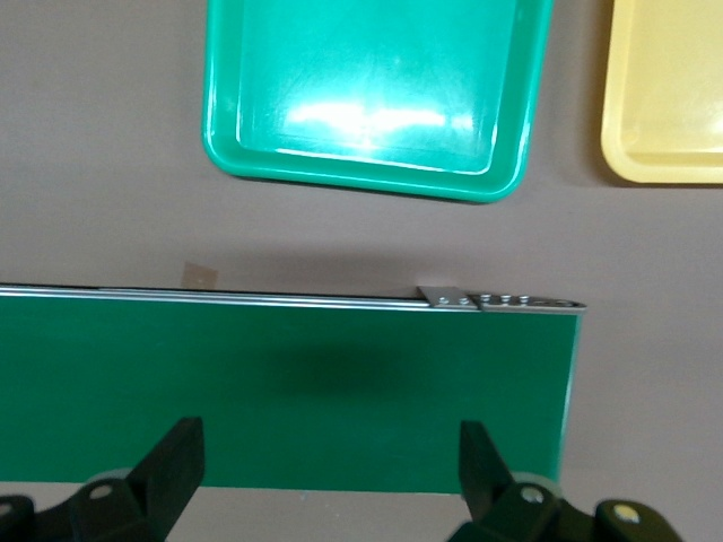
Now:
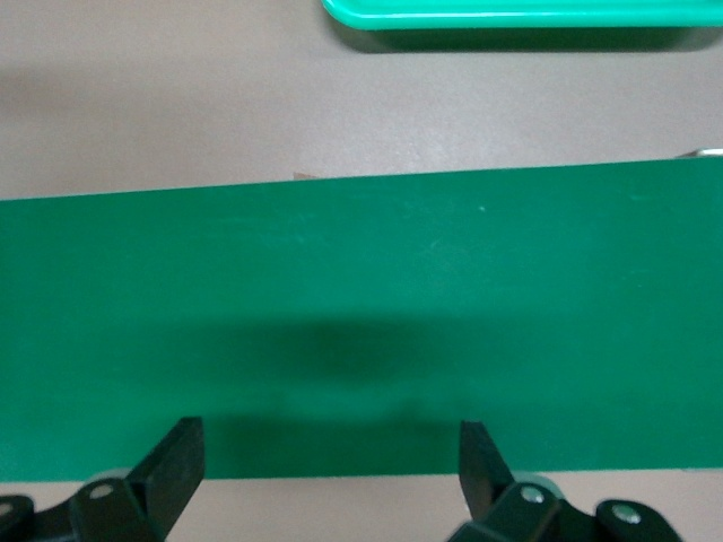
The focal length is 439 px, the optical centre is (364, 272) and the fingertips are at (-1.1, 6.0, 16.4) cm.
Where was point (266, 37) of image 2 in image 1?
[165, 158]
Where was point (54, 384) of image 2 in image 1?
out of view
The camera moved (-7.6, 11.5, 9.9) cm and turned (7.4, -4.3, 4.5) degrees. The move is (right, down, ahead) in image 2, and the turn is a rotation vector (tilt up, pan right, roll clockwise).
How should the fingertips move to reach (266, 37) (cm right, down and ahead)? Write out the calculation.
Same point in image 1: (165, 158)
Lens distortion: small
Without the rotation = (165, 158) rotated by (-7.4, 4.3, -4.5) degrees = (202, 233)
Shift in y = 233 - 37 = 196 px
Pixels from centre = 233 - 272 = -39 px
Depth = (focal length * move down - pixels from centre * move ahead) / shift = (439 * 11.5 - (-39) * 9.9) / 196 = (5048.5 - (-386.1)) / 196 = 5434.6 / 196 = 27.7 cm
Right of the camera: about -6.3 cm
Down from the camera: about -15.0 cm
From the fingertips = (right, down, depth) - fingertips = (-6.3, -15.0, 27.7) - (-1.1, 6.0, 16.4) = (-5.2, -21.0, 11.3) cm
If I closed now, would that point be between the fingertips? no
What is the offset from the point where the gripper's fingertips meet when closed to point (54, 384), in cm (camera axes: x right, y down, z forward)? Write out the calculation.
Same point in image 1: out of view, so can't triangulate
Estimated depth: about 22.6 cm
Right of the camera: about -16.2 cm
Down from the camera: about 5.8 cm
From the fingertips = (right, down, depth) - fingertips = (-16.2, 5.8, 22.6) - (-1.1, 6.0, 16.4) = (-15.1, -0.2, 6.2) cm
If I closed now, would that point be between the fingertips? no
